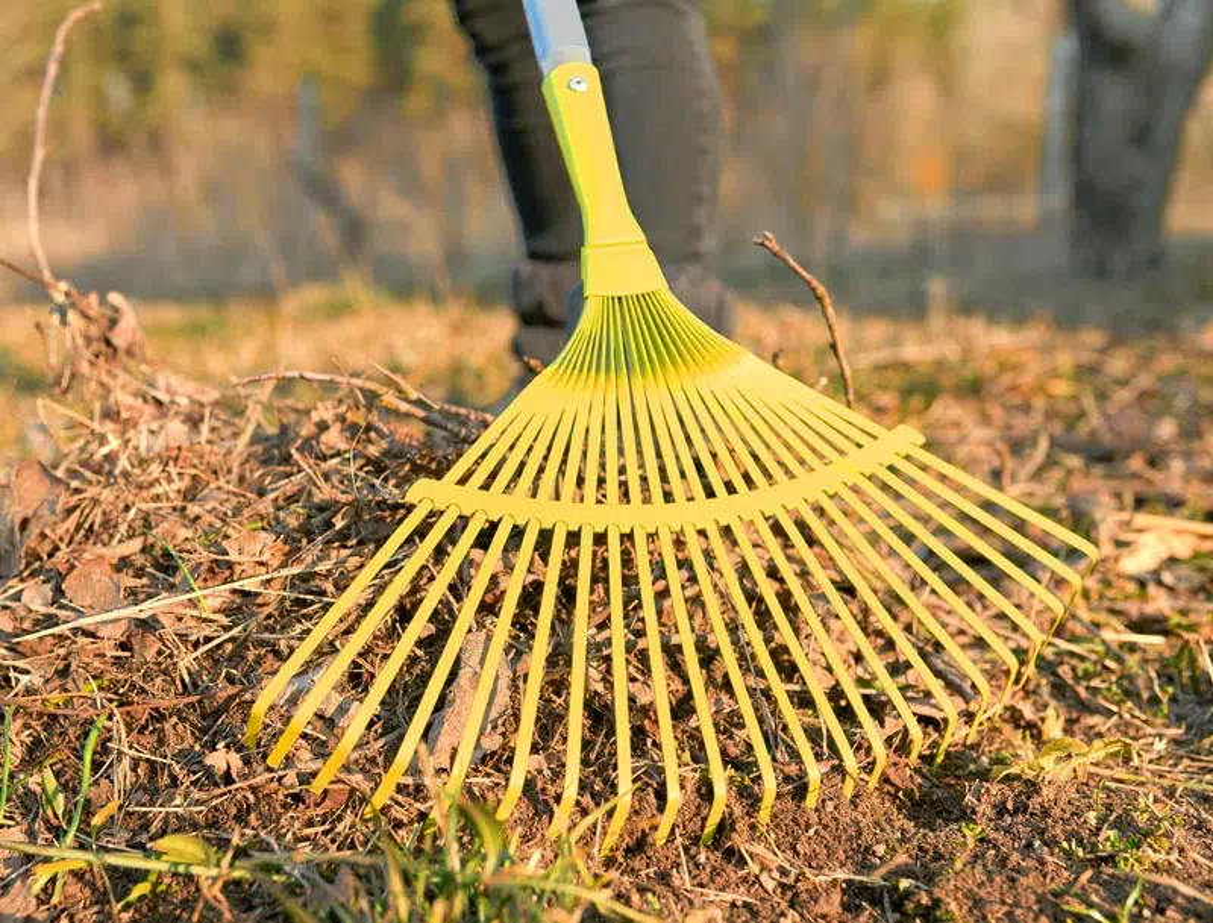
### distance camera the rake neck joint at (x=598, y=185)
85.9 cm

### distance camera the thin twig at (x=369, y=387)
89.5 cm

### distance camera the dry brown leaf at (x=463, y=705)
77.8 cm

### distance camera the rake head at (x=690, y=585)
85.6 cm

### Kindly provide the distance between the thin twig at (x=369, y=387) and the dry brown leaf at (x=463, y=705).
20.5 cm

